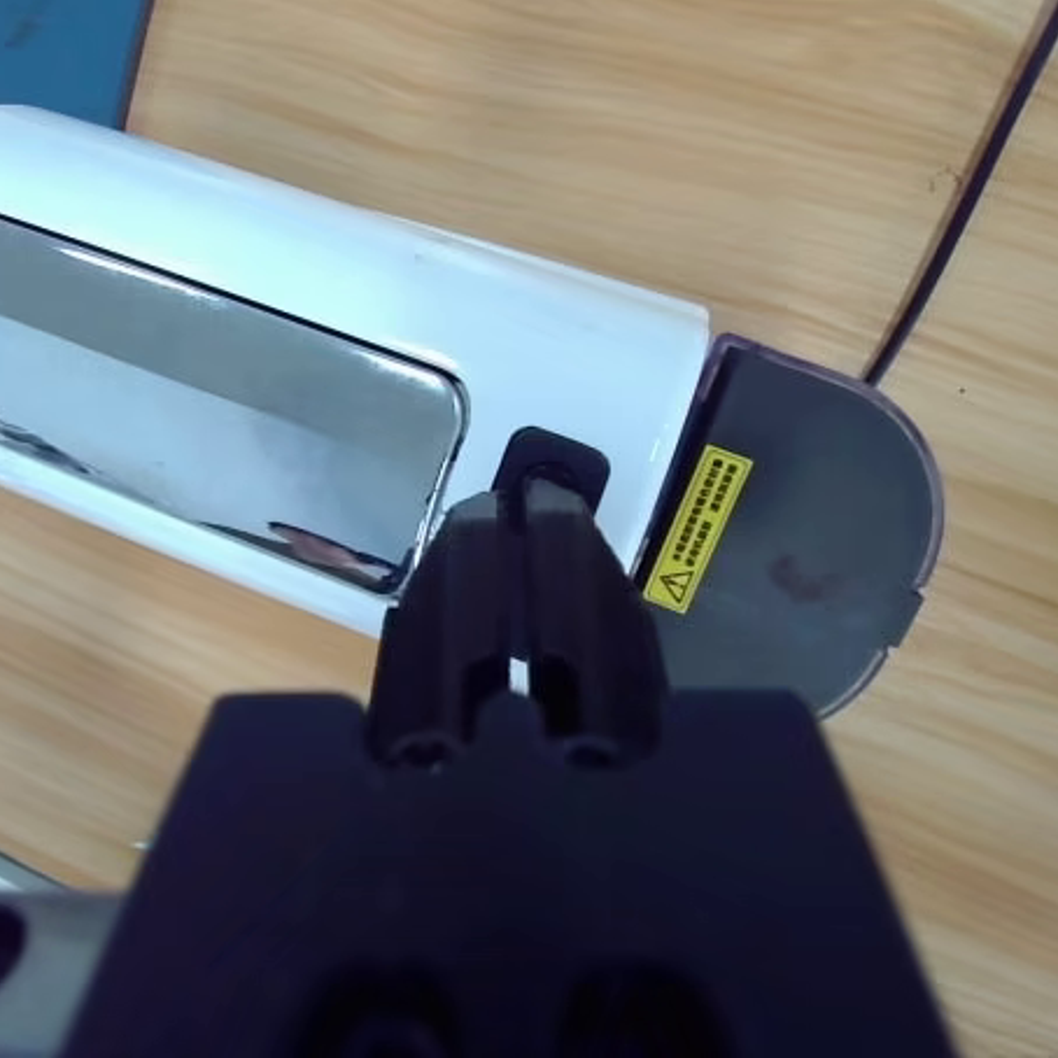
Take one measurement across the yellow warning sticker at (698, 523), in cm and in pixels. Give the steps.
Physical span ≈ 4.5 cm
Edge pixels: (663, 607), (730, 451)
Apparent span = sqrt((730 - 663)^2 + (607 - 451)^2) = 170 px
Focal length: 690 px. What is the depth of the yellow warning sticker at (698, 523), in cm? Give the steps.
Distance = focal length * physical span / apparent span = 690 * 4.5 / 170 = 18.3 cm
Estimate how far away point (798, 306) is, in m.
0.316
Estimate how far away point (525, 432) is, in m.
0.134
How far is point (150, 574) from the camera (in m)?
0.421
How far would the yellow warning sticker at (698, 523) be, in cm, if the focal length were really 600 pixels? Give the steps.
Distance = focal length * physical span / apparent span = 600 * 4.5 / 170 = 15.9 cm
